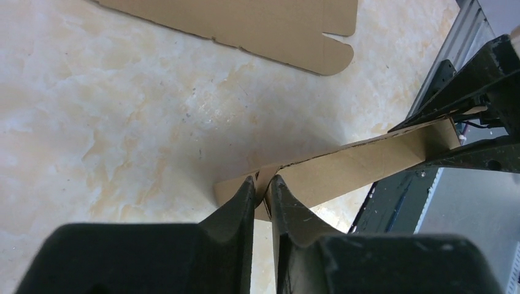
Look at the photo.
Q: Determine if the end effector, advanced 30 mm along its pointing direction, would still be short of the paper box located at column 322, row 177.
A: no
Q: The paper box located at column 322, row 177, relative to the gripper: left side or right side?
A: right
